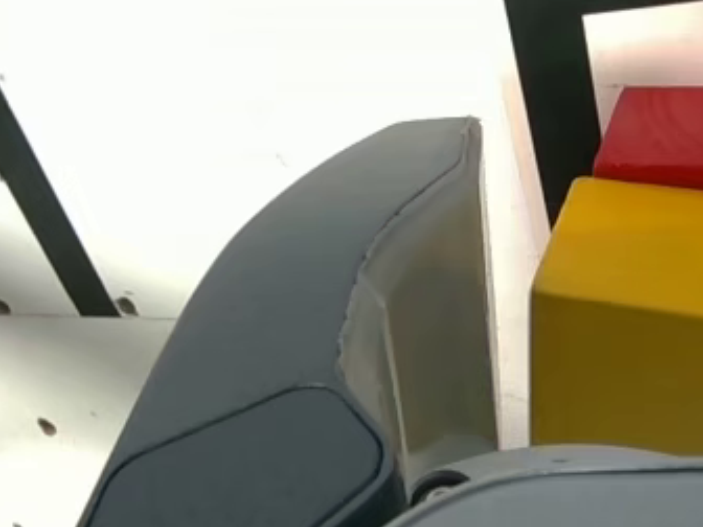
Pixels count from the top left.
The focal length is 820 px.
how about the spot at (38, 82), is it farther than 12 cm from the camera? yes
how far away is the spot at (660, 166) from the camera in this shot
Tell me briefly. Around 15.5 cm.
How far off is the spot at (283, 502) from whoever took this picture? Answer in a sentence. Its depth is about 6.9 cm.
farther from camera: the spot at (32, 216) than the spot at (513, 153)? yes
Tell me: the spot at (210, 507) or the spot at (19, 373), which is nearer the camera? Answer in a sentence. Pretty sure it's the spot at (210, 507).
